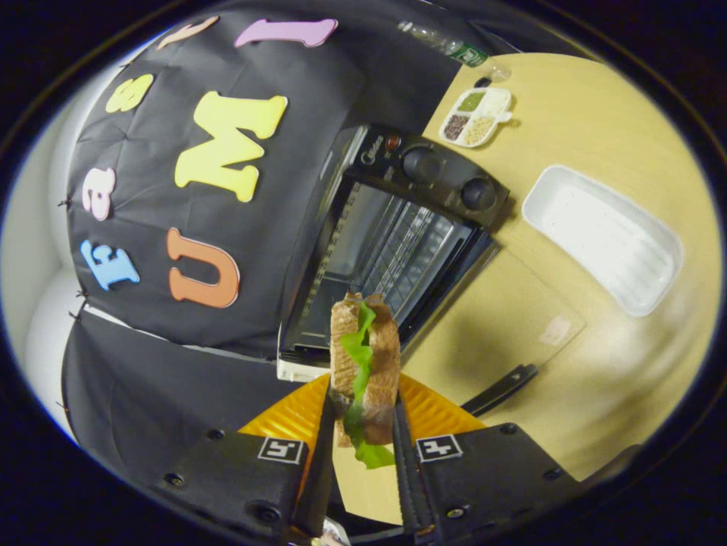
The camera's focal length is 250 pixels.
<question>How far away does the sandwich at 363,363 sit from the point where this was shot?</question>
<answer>10.8 centimeters</answer>
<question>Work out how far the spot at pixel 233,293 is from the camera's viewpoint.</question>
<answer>73.2 centimeters</answer>
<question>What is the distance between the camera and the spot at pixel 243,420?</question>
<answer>83.2 centimeters</answer>
